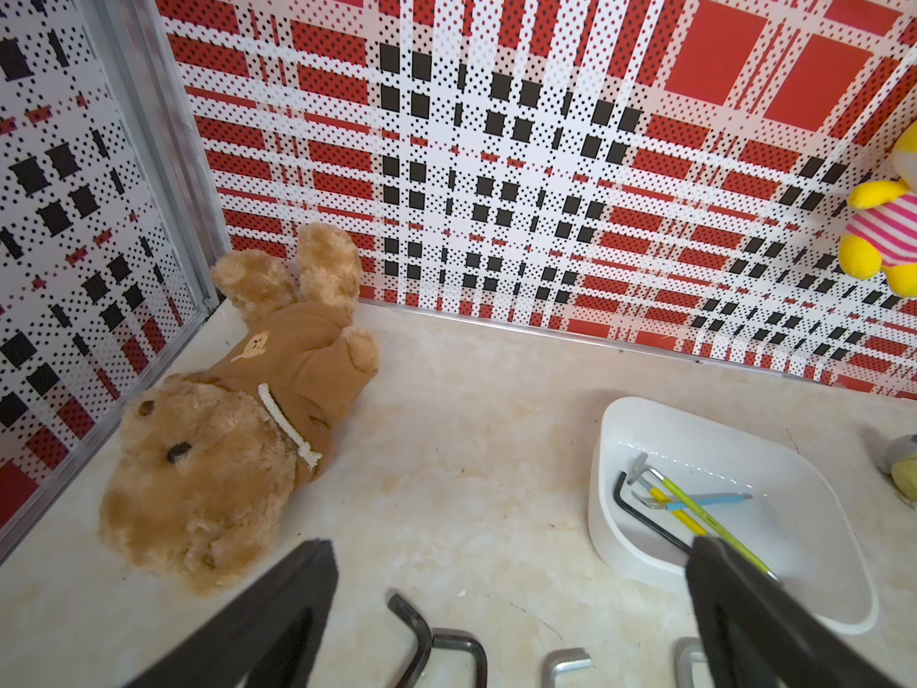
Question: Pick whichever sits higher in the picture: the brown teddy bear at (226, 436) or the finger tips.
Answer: the brown teddy bear at (226, 436)

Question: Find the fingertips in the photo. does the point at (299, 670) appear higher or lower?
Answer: lower

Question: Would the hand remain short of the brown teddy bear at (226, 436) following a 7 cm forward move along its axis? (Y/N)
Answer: Y

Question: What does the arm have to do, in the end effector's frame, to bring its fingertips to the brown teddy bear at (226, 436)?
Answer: 19.6 cm to the left; 8.9 cm down; 14.9 cm forward

